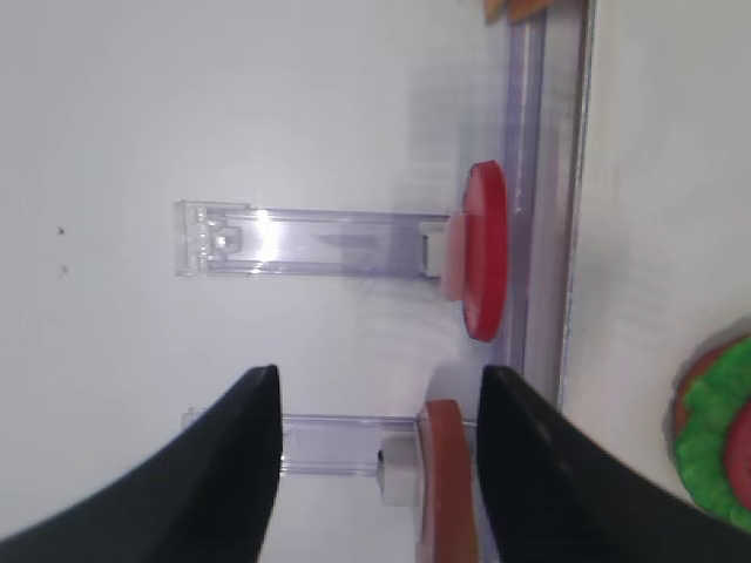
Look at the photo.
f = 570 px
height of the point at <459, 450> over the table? The point at <459, 450> is 3.0 inches above the table.
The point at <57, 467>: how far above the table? The point at <57, 467> is 0.0 inches above the table.
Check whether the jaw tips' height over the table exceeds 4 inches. yes
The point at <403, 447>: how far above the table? The point at <403, 447> is 1.0 inches above the table.
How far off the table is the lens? The camera is 11.8 inches above the table.
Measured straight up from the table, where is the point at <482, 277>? Relative to the table, the height of the point at <482, 277> is 3.1 inches.
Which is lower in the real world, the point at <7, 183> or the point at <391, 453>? The one that's lower is the point at <7, 183>.
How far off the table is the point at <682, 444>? Measured up from the table, the point at <682, 444> is at 0.8 inches.
